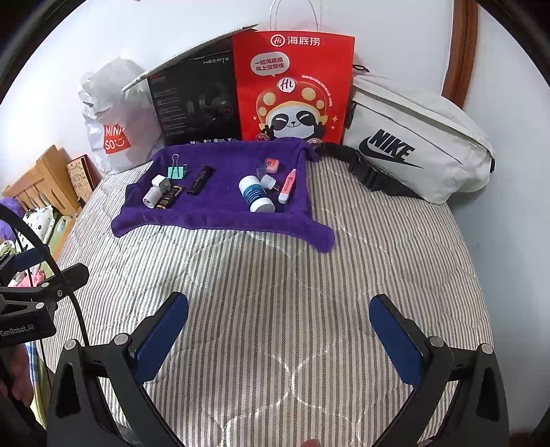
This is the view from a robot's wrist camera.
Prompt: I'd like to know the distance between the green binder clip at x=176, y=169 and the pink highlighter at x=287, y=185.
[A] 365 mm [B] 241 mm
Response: B

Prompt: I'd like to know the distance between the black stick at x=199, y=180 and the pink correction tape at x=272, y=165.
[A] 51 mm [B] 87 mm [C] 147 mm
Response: C

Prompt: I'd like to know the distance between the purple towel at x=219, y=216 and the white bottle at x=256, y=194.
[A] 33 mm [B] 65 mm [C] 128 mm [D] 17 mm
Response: B

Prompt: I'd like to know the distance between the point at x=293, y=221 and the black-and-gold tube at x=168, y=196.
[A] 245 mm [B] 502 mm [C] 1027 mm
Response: A

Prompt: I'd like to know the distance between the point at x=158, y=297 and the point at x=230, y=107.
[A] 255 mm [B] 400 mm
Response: B

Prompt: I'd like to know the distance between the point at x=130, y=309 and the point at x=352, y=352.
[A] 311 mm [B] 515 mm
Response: A

